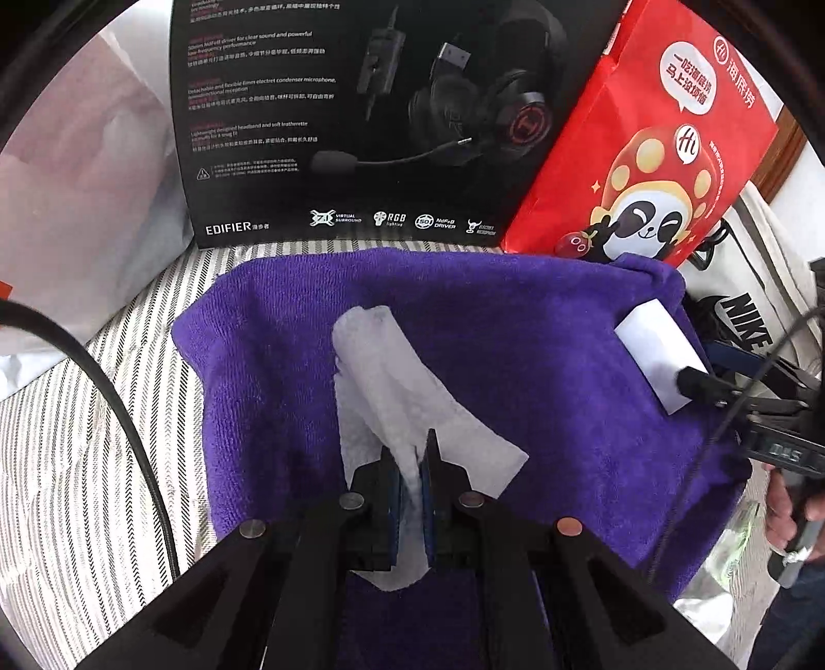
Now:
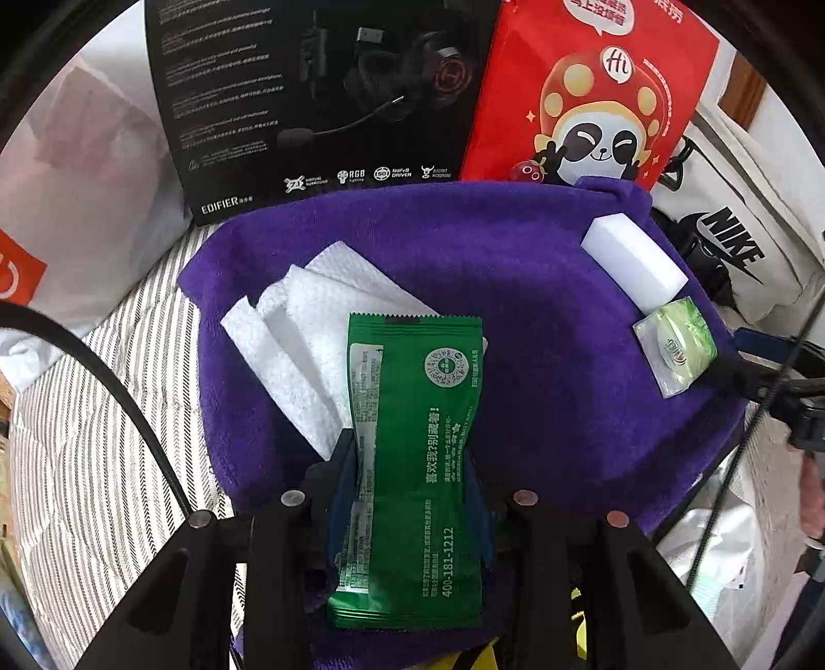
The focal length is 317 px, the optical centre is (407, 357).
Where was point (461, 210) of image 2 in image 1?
[511, 287]
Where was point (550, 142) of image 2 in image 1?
[606, 216]
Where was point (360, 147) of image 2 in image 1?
[404, 186]
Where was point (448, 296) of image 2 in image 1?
[490, 393]
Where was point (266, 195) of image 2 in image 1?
[285, 223]
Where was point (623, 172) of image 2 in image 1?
[659, 250]
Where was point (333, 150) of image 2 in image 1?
[375, 186]
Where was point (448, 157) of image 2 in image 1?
[497, 214]
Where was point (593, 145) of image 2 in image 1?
[644, 223]
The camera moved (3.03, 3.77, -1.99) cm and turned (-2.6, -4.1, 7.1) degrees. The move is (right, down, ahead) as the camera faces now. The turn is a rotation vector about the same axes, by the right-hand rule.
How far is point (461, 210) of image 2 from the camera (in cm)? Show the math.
Same point in image 1: (511, 287)
Lens distortion: too large to triangulate
Estimated depth ≈ 18.0 cm
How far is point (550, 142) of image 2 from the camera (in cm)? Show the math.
Same point in image 1: (606, 216)
Lens distortion: too large to triangulate
Estimated depth ≈ 18.1 cm
